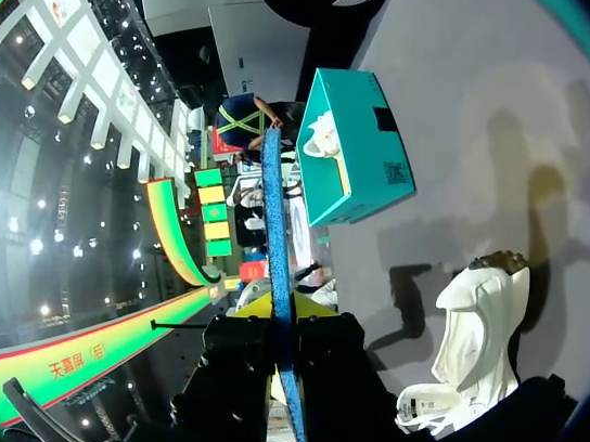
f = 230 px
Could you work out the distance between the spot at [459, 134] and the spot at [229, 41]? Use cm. Approx. 192 cm
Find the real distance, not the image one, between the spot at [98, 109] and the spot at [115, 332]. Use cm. Approx. 589 cm
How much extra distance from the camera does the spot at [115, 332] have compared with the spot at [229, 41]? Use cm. Approx. 271 cm
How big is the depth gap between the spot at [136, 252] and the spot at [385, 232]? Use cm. Approx. 507 cm
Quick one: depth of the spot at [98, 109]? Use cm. Approx. 378 cm
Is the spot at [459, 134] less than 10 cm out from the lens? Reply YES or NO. NO
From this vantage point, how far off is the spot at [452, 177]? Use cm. Approx. 29 cm
